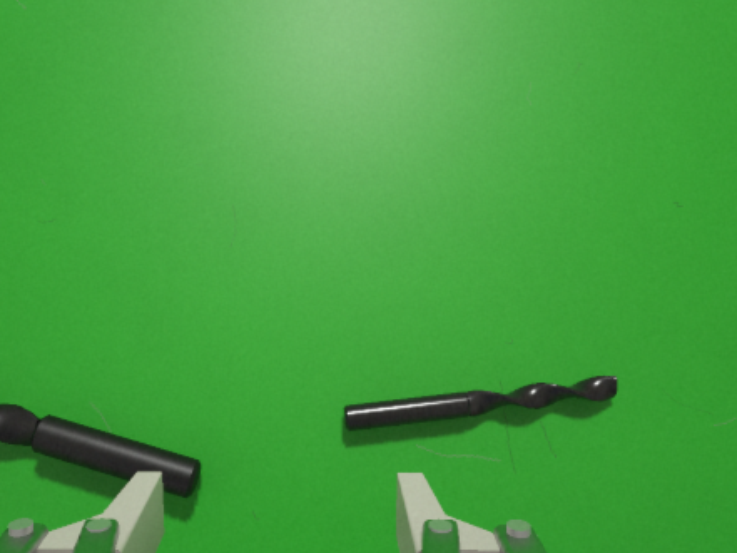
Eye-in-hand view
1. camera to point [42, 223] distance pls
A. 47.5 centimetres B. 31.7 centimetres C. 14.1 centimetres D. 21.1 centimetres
D.
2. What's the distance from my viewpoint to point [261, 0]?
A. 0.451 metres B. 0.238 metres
B.
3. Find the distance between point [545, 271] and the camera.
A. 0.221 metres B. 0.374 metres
A.
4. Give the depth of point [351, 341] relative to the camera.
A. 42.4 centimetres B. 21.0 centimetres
B.
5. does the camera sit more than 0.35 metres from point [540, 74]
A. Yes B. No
B.
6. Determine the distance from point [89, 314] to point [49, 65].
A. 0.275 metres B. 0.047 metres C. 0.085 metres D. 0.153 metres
C.
